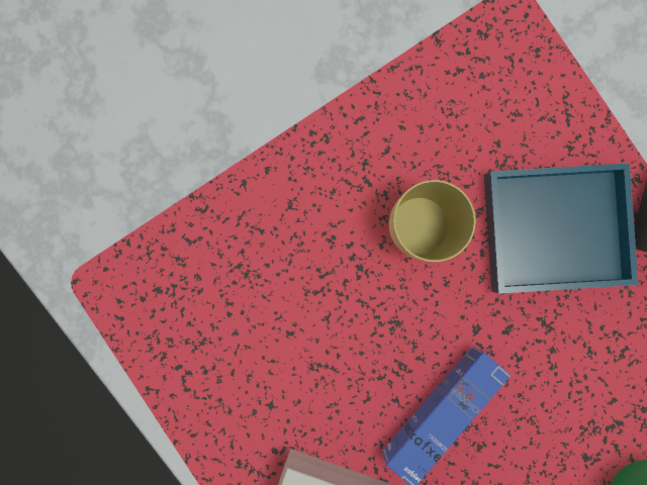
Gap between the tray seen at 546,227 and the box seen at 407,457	0.044 metres
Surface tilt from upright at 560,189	90°
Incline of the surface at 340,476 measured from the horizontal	90°
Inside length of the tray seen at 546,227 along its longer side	0.096 metres
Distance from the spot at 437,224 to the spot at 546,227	0.085 metres
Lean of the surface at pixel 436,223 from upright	90°
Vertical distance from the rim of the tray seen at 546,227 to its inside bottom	0.017 metres
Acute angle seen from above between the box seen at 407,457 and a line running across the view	49°
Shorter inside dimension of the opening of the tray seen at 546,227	0.083 metres
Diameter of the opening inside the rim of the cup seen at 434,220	0.053 metres
